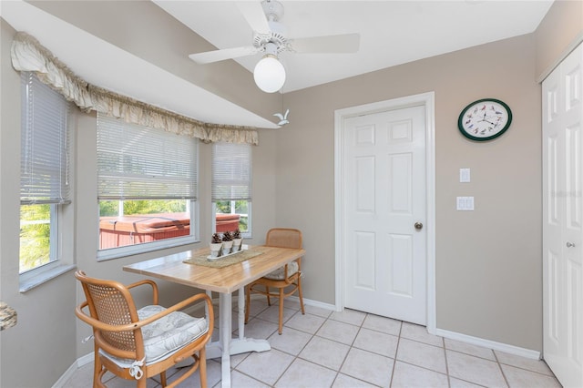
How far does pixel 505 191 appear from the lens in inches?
75.7

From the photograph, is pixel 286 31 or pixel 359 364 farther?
pixel 359 364

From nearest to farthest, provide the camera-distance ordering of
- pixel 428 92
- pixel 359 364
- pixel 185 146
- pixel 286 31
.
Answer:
pixel 286 31
pixel 359 364
pixel 428 92
pixel 185 146

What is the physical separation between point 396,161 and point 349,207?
69 cm

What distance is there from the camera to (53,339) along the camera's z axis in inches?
59.6

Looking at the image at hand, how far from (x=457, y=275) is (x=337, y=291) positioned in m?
1.16

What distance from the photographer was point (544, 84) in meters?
1.76

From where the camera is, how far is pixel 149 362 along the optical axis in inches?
45.0

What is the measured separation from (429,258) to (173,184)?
264 centimetres

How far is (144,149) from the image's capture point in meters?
2.25

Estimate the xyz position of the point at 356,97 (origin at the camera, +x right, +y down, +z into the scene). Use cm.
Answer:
(70, -104, 253)

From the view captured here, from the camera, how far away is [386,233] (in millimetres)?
2480

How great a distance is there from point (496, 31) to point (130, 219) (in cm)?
347

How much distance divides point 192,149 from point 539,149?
316 centimetres

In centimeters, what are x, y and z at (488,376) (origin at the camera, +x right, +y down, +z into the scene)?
(139, 128, 166)

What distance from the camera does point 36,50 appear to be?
4.20 ft

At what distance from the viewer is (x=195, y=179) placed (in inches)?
107

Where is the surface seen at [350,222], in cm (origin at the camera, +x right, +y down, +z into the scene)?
(67, 33, 268)

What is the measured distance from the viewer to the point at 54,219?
168 centimetres

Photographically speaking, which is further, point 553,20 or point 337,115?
point 337,115

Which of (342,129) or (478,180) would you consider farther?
(342,129)

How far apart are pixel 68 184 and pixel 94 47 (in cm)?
99

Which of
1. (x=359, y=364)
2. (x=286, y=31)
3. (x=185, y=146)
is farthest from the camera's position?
(x=185, y=146)
